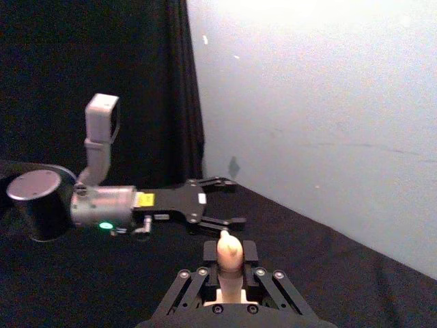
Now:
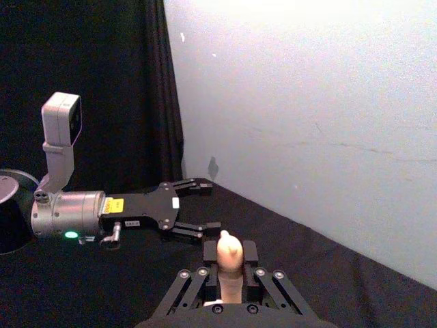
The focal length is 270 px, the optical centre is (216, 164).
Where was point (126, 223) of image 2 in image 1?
[156, 216]
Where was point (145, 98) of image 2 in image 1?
[168, 98]
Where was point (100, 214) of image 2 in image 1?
[133, 207]
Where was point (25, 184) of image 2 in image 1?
[65, 177]
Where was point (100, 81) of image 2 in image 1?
[126, 82]
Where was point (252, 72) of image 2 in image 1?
[274, 73]
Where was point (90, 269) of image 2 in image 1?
[119, 260]
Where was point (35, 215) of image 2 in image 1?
[75, 206]
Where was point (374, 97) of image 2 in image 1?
[399, 98]
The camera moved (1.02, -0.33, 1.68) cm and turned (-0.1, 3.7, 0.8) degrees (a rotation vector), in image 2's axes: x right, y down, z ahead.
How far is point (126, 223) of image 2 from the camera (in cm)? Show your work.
Match in image 1: (156, 216)
Lens distortion: small
Corrected for the turn = (156, 216) rotated by (0.1, -3.7, -0.8) degrees = (138, 217)
Parallax in x = 138 - 126 = 12 px
Pixels from centre = 138 - 216 = -78 px
Depth = (focal length × move right - pixels from centre × move ahead) / parallax = (270 × 1.02 - (-78) × 1.68) / 12 = (275.4 - (-131.04)) / 12 = 406.44 / 12 = 33.9 cm
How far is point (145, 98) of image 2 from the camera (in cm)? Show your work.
Match in image 1: (168, 98)
Lens distortion: small
Corrected for the turn = (168, 98) rotated by (0.1, -3.7, -0.8) degrees = (149, 97)
Parallax in x = 149 - 145 = 4 px, too small to triangulate
Depth by eye ≈ 94.8 cm
